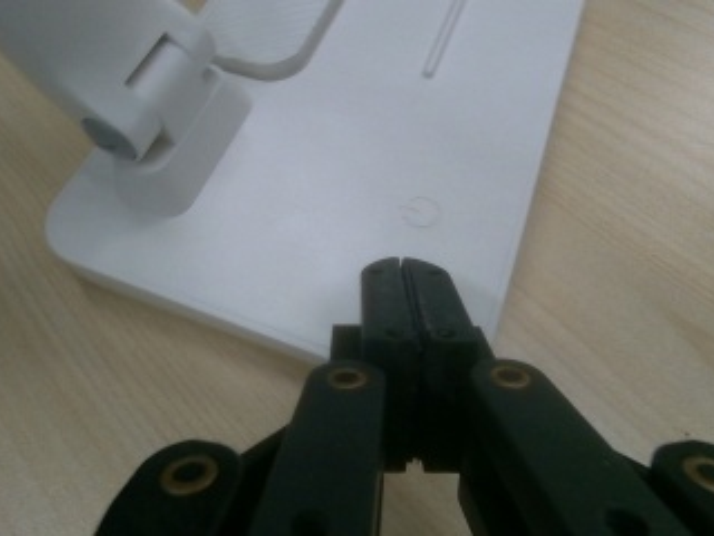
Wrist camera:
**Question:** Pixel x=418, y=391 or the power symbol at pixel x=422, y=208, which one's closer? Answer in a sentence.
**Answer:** The closer one is pixel x=418, y=391.

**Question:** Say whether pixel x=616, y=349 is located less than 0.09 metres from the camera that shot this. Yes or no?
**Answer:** No.

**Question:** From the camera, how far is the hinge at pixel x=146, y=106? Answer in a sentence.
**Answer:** That's 0.123 metres.

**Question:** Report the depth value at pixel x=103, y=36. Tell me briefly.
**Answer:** Maybe 0.113 metres.

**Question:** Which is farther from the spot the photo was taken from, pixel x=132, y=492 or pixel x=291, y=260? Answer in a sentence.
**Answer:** Pixel x=291, y=260 is further.

